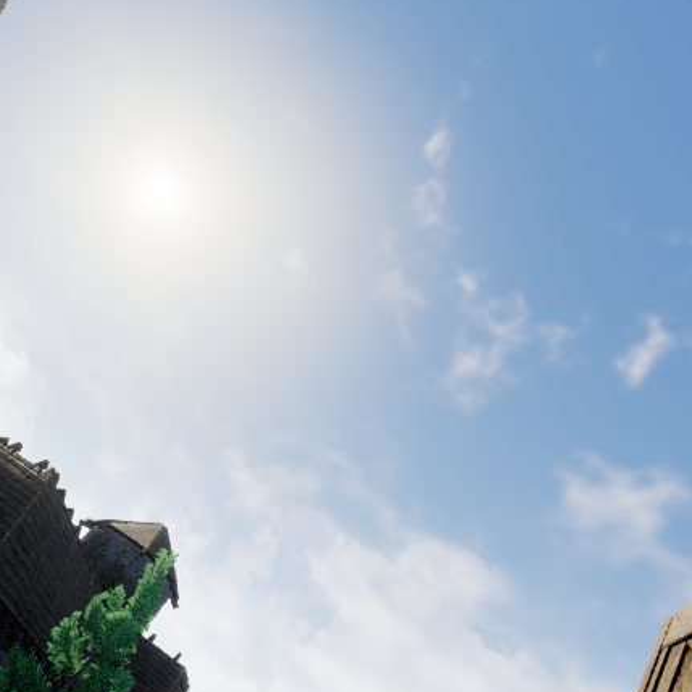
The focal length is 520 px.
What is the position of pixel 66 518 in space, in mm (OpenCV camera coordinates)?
(-9684, 5983, 17508)

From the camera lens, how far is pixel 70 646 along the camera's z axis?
13.7 meters

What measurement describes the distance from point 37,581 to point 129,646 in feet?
11.9

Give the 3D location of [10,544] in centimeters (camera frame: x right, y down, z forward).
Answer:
(-891, 526, 1336)

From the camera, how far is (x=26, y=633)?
1464 centimetres

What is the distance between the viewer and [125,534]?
25.2 meters

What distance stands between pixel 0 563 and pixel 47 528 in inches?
119

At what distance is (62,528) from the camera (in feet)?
56.2

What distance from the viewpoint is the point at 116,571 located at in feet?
79.3

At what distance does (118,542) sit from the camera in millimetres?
25048

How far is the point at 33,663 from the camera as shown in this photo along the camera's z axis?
504 inches

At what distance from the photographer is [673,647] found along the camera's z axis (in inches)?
243

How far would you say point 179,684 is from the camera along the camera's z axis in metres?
23.4

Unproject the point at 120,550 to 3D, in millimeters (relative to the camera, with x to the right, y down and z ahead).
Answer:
(-11099, 10040, 24815)
